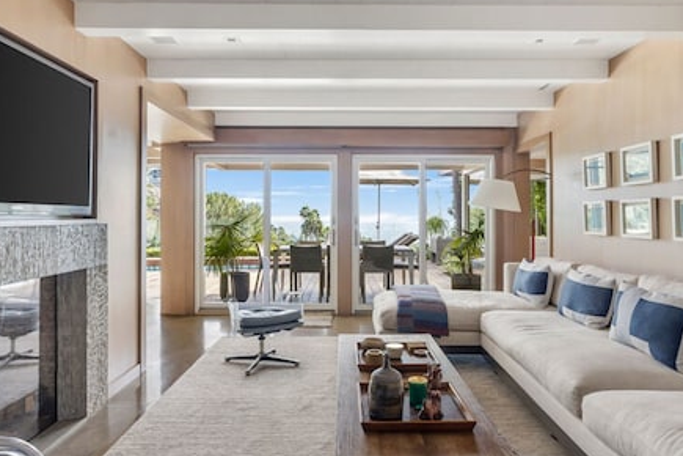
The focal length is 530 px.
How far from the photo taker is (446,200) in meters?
7.00

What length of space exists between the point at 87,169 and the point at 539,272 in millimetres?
3783

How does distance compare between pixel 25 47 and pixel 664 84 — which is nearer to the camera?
pixel 25 47

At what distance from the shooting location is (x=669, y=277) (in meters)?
3.60

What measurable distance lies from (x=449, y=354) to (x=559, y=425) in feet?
5.85

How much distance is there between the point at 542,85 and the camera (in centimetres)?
519

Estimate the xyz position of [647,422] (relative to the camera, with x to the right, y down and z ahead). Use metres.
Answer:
(1.20, 0.76, 2.07)

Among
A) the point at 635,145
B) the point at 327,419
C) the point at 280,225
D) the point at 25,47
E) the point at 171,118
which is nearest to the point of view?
the point at 25,47

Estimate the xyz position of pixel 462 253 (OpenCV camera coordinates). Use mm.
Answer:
(1590, 338, 6917)

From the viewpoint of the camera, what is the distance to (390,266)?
686cm

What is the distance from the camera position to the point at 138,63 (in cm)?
432

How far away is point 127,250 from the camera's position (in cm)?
412

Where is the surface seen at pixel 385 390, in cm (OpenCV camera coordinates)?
(18, 66, 216)

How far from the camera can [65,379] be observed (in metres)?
3.40

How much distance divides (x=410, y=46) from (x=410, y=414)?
2.87 meters

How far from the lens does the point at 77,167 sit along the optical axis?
3222 millimetres

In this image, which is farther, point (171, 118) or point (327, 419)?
point (171, 118)

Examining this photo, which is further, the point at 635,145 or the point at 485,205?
the point at 485,205

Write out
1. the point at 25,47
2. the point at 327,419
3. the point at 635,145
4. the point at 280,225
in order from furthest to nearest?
the point at 280,225
the point at 635,145
the point at 327,419
the point at 25,47

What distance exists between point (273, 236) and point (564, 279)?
12.3 feet

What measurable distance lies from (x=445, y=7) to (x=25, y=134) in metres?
2.50

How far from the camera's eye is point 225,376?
4119mm

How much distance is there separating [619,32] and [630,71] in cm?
93
